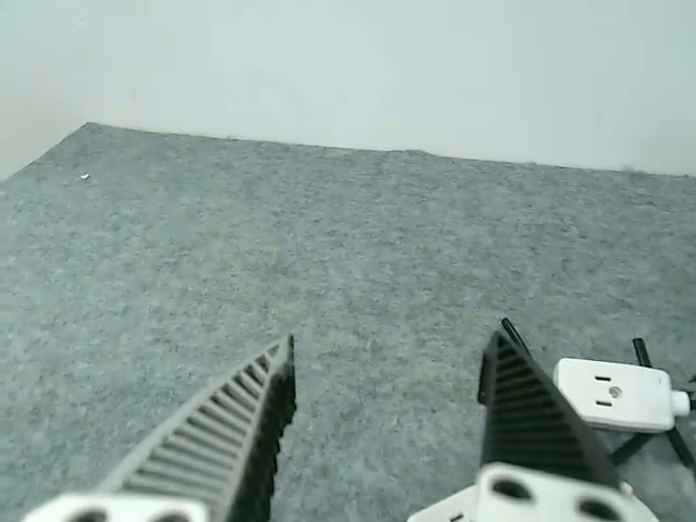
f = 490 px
Prompt: The spot at (639, 181) and the spot at (342, 310): which is further from the camera?
Response: the spot at (639, 181)

Prompt: From where this photo was taken, how far away is the spot at (91, 277) in m?
Response: roughly 0.350 m

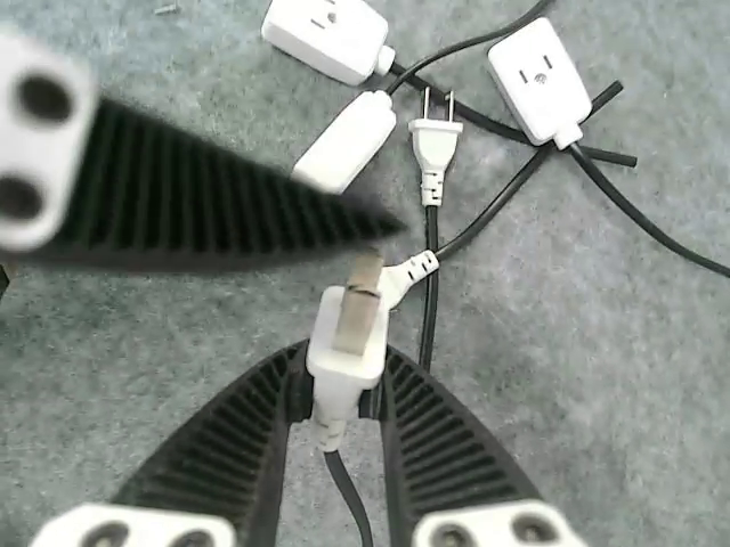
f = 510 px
Prompt: From where this photo was taken, how far away is the spot at (577, 46) in m?
Response: roughly 0.267 m

